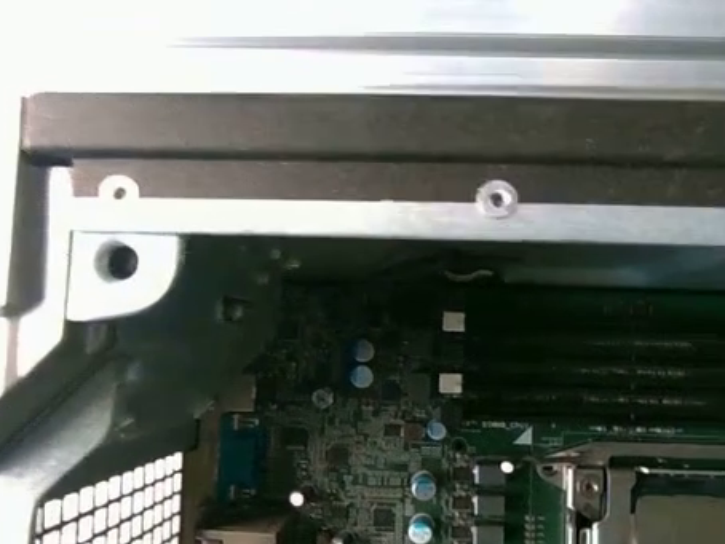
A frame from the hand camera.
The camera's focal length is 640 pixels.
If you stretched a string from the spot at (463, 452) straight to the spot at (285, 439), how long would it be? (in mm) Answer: Somewhere around 64 mm.
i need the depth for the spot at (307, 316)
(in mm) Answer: 233 mm or so.
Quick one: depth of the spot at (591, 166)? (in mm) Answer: It's about 79 mm away.
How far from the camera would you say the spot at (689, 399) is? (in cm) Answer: The depth is 21.1 cm.
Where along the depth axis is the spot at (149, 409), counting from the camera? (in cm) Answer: About 12.9 cm.
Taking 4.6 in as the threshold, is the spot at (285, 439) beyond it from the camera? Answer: yes
